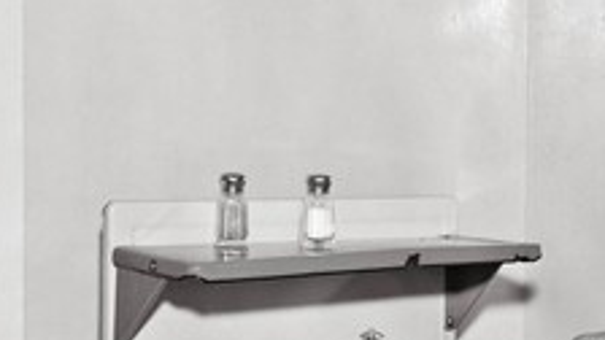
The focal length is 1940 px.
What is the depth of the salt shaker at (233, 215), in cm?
272.9
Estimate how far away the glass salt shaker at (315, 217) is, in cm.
277.5
